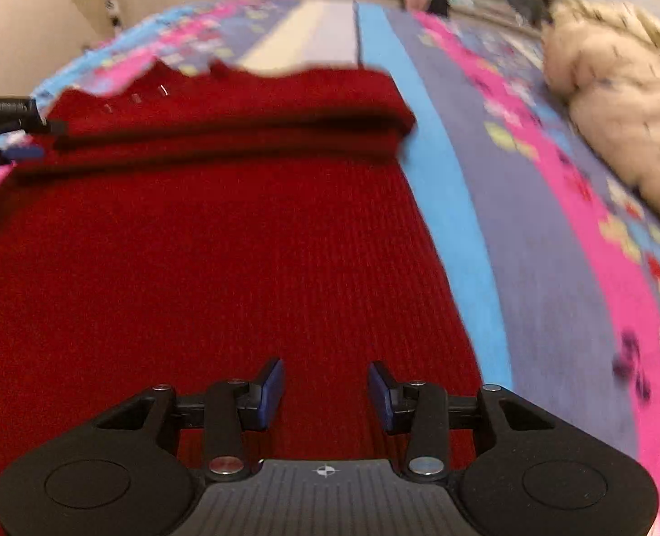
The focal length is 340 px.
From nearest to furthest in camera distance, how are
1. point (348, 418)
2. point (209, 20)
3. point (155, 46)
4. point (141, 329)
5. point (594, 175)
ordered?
point (348, 418), point (141, 329), point (594, 175), point (155, 46), point (209, 20)

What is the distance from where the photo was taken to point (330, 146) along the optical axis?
0.901 feet

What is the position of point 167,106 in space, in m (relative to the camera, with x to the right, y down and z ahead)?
(-0.160, -0.162, 0.283)

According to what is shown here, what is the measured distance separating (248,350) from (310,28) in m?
0.83

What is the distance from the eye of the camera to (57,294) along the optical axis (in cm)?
18.2

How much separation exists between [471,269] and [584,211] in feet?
0.74

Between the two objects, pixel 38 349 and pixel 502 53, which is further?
pixel 502 53

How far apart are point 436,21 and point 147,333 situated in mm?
1386

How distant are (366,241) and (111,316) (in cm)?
17.1

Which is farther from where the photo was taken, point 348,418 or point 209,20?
point 209,20

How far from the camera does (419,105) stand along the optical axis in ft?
1.37

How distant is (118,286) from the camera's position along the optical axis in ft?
0.63

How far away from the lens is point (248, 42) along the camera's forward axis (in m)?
0.59

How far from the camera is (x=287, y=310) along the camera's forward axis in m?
0.19

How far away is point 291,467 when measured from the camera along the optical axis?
56 millimetres

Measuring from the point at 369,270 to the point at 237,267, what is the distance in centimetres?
8.2

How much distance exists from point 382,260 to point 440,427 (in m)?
0.15

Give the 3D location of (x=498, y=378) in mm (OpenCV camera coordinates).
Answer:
(104, 66, 183)

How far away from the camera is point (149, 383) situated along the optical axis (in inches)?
6.10

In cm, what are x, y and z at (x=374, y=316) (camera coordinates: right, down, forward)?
(2.5, 2.7, 19.0)

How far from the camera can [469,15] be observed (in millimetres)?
1383

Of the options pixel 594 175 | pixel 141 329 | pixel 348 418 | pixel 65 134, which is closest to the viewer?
pixel 348 418

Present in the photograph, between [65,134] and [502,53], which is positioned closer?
[65,134]
